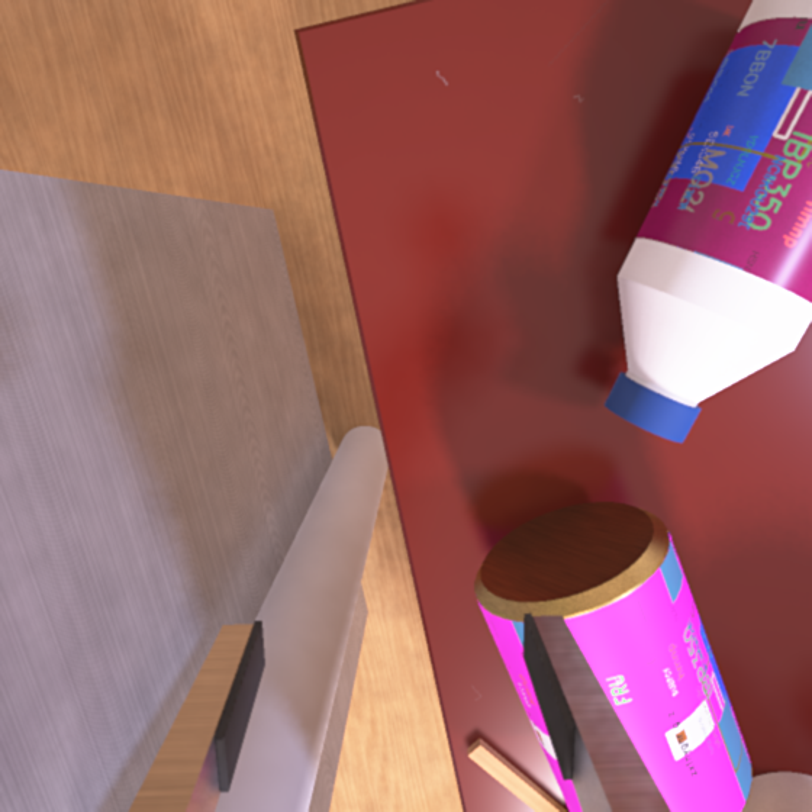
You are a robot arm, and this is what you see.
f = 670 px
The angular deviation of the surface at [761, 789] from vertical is 7°.
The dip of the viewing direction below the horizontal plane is 75°.
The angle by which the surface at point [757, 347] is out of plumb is 51°.
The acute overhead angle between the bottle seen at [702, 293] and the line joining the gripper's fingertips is 67°.
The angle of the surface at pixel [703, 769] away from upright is 63°.
